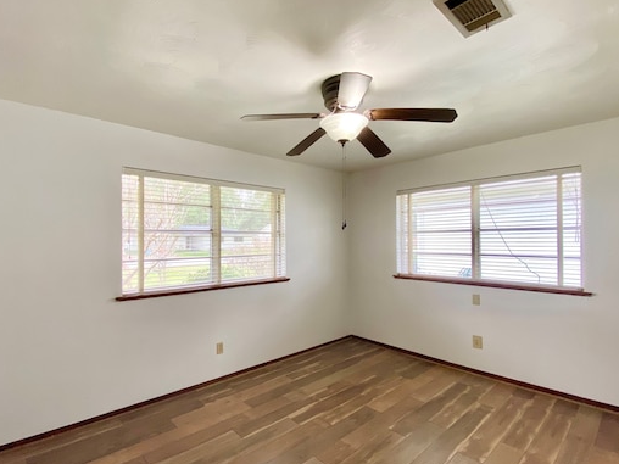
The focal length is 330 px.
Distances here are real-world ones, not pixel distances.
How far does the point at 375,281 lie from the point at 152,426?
2.95 m

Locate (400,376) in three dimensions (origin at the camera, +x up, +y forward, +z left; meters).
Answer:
(-1.48, 3.37, -0.92)

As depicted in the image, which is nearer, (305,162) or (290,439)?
(290,439)

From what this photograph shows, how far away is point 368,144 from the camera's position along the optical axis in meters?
2.17

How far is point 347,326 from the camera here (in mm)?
4672

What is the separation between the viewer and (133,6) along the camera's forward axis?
4.29 feet

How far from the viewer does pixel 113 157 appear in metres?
2.60

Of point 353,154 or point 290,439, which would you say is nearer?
point 290,439

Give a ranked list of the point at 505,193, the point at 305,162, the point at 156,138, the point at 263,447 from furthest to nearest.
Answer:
the point at 305,162, the point at 505,193, the point at 156,138, the point at 263,447

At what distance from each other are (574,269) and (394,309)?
185cm

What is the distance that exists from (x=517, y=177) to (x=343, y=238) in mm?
2142

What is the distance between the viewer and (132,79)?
1891 millimetres

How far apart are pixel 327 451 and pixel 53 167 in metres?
2.77

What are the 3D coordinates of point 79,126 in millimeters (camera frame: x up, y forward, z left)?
(802, 2432, 1744)

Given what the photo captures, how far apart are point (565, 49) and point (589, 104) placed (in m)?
1.01

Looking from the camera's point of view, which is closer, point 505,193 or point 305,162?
point 505,193

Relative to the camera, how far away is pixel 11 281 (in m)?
2.15

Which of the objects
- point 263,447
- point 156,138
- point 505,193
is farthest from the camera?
point 505,193

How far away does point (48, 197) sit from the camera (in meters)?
2.29

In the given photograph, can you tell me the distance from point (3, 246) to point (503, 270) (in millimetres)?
4194

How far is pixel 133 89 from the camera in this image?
2015 millimetres

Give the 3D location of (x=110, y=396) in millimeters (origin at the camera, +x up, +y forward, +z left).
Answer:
(-1318, 2544, 1599)

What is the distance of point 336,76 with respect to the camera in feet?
6.14
